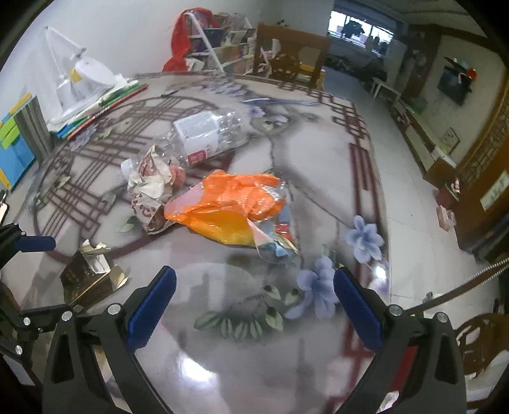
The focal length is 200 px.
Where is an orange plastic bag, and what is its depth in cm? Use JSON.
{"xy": [232, 199], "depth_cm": 16.0}
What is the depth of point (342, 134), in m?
0.349
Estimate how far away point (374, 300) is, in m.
0.072
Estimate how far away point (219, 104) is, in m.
0.368
